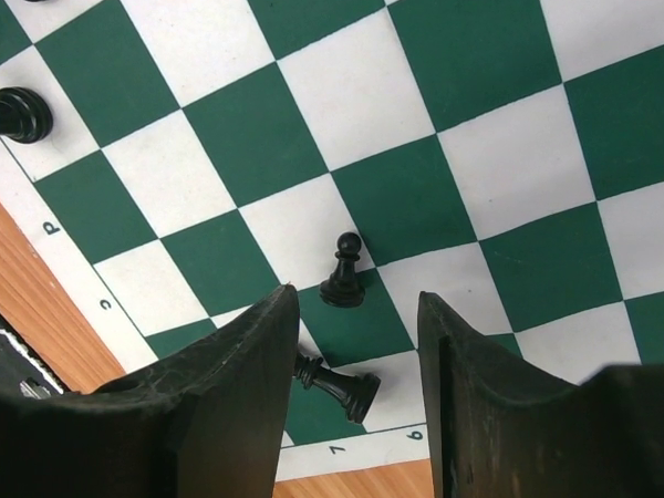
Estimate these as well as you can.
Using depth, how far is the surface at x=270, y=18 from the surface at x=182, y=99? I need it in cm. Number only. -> 4.0
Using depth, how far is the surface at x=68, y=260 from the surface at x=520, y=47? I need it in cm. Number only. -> 18.6
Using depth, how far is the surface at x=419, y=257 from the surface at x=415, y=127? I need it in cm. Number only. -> 4.4
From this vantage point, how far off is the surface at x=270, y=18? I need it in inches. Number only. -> 5.4
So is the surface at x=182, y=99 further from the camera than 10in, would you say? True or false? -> False
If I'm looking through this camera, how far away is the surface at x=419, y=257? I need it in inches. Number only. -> 6.3
